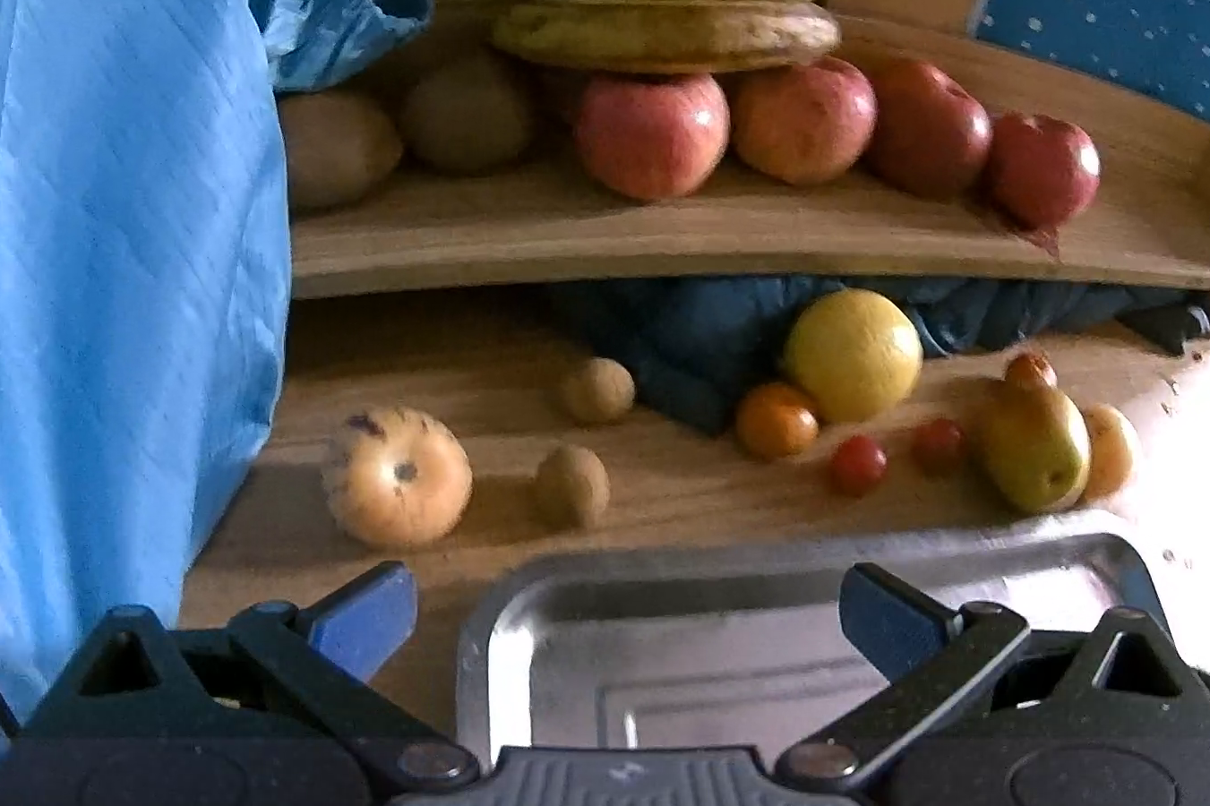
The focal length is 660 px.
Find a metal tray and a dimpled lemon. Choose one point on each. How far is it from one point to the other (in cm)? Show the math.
Metal tray: pixel (639, 647), depth ≈ 21.5 cm
Dimpled lemon: pixel (853, 348), depth ≈ 25.6 cm
Difference across the image ≈ 13.6 cm
Depth difference = 25.6 - 21.5 = 4.1 cm
Straight-line distance = sqrt(difference across the image^2 + depth difference^2) = sqrt(13.6^2 + 4.1^2) = 14.2 cm
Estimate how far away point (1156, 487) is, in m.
0.278
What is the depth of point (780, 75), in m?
0.249
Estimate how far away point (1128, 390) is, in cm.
32.4
